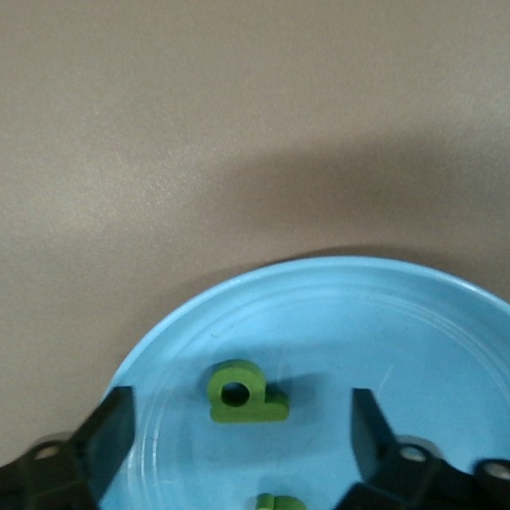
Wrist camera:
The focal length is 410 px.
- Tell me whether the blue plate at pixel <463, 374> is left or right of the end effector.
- right
